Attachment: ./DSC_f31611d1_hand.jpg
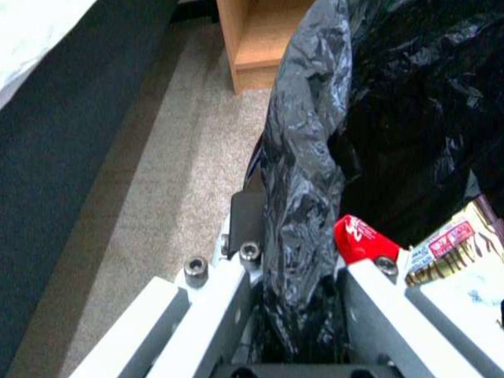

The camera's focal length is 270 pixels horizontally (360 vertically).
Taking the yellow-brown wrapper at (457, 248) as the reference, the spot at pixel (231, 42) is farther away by 46 centimeters.
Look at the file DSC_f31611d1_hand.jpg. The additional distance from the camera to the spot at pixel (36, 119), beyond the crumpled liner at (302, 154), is 20 centimeters.
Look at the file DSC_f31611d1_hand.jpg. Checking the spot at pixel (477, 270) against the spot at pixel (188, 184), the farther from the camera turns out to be the spot at pixel (188, 184).
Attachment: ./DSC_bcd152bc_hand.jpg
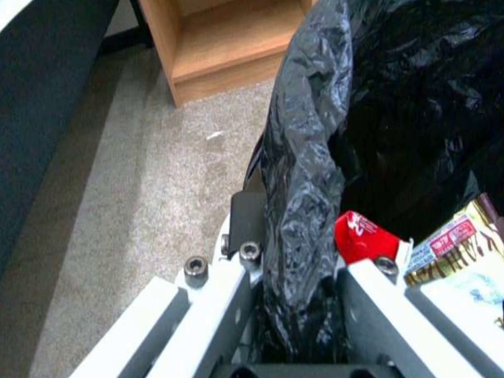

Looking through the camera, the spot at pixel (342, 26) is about 11 centimeters away.
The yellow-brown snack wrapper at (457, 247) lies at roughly 22 centimeters from the camera.
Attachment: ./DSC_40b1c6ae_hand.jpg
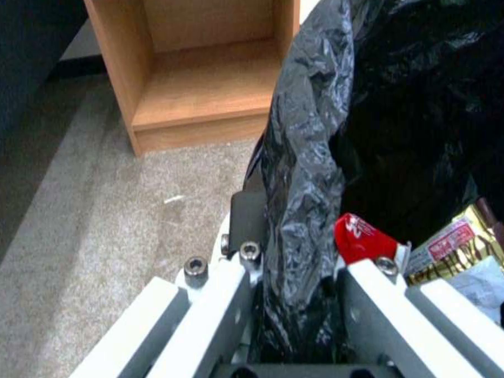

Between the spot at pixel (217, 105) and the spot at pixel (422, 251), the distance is 51 centimeters.
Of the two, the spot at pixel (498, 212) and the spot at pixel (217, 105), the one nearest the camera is the spot at pixel (498, 212).
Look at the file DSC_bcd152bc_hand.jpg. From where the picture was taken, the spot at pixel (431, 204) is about 24 centimeters away.
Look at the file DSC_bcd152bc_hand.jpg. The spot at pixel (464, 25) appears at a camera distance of 16 centimeters.
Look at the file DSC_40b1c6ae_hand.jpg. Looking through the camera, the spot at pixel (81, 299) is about 47 centimeters away.
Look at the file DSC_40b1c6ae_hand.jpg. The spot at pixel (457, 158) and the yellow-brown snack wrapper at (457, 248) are 5 centimeters apart.
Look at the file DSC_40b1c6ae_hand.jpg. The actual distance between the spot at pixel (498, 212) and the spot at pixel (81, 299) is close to 57 centimeters.
